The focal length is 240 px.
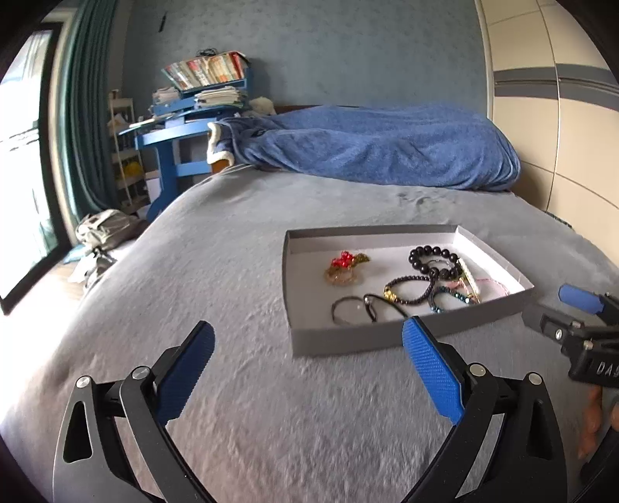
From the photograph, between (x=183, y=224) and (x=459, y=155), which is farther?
(x=459, y=155)

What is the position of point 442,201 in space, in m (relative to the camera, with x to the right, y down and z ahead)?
(0.381, -0.154, 0.596)

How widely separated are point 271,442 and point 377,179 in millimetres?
892

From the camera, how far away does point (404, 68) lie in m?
1.250

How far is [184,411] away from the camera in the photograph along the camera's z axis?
5.18 inches

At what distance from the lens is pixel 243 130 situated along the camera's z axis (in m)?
0.910

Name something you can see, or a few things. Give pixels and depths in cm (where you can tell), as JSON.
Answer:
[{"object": "dark purple bead bracelet", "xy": [410, 288]}, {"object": "black bead bracelet", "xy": [435, 261]}, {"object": "grey bag", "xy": [102, 232]}, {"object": "grey cardboard tray", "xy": [348, 343], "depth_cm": 17.7}, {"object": "red-and-gold brooch", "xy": [344, 265], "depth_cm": 27.8}]

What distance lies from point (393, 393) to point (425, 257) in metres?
0.226

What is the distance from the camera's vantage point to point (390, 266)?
0.309 m

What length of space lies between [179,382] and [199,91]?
5.849 feet

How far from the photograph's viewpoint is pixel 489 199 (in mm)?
691

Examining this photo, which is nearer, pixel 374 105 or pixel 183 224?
pixel 183 224

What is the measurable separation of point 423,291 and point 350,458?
203 mm

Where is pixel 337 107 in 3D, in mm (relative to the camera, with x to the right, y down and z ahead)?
(141, -757, 1044)

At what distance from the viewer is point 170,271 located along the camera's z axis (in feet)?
0.937

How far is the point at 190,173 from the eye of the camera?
5.125 ft

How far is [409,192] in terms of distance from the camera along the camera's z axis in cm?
70.6

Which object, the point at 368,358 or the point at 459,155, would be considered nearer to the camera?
the point at 368,358
